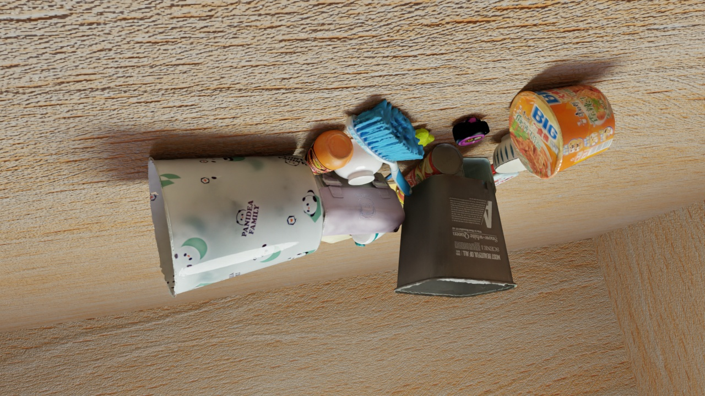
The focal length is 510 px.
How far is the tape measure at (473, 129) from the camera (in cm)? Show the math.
Edge pixels: (454, 138), (487, 123)
True size across the view ≈ 6.7 cm
Size in the image = √((487 - 454)² + (138 - 123)²) = 36 px
Distance = focal length · true size / size in the image = 510 · 6.7 / 36 = 94.9 cm
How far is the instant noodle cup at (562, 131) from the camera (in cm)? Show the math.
Edge pixels: (509, 131), (614, 131)
True size across the view ≈ 17.5 cm
Size in the image = 614 - 509 = 105 px
Distance = focal length · true size / size in the image = 510 · 17.5 / 105 = 85.0 cm
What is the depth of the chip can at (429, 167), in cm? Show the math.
Edge pixels: (395, 190), (461, 155)
True size across the view ≈ 16.3 cm
Size in the image = √((461 - 395)² + (190 - 155)²) = 75 px
Distance = focal length · true size / size in the image = 510 · 16.3 / 75 = 110.8 cm
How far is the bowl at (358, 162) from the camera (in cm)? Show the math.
Edge pixels: (351, 139), (382, 164)
True size across the view ≈ 7.5 cm
Size in the image = √((382 - 351)² + (164 - 139)²) = 40 px
Distance = focal length · true size / size in the image = 510 · 7.5 / 40 = 95.6 cm
